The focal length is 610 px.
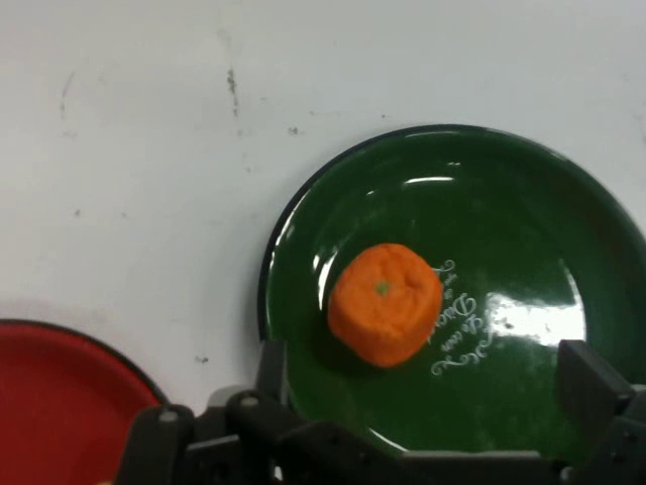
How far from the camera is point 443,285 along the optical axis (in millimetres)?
366

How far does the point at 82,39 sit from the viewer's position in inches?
17.38

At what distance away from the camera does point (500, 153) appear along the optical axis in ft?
1.276

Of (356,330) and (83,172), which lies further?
(83,172)

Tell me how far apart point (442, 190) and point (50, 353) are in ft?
0.815

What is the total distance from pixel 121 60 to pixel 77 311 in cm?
18.3

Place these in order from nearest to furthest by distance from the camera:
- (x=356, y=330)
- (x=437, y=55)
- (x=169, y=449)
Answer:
1. (x=169, y=449)
2. (x=356, y=330)
3. (x=437, y=55)

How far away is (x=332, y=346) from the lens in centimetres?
34.9

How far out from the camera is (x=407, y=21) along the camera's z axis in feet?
1.456

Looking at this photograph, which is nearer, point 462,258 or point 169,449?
point 169,449

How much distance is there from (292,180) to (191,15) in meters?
0.154

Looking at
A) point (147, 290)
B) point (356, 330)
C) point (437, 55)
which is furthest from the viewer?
point (437, 55)

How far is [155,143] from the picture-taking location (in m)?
0.410

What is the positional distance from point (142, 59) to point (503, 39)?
0.839 ft

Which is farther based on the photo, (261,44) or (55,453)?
(261,44)

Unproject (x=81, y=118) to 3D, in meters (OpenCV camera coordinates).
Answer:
(-0.164, -0.083, 0.417)

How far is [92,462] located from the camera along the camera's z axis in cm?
33.0

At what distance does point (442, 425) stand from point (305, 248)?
126mm

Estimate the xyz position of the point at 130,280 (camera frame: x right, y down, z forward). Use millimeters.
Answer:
(-118, 24, 375)

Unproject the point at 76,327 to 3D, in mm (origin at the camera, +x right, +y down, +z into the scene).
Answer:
(-146, 51, 364)

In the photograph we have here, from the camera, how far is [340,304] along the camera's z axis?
12.71 inches

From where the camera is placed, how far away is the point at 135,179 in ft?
1.314

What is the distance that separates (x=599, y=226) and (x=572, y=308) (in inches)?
2.07
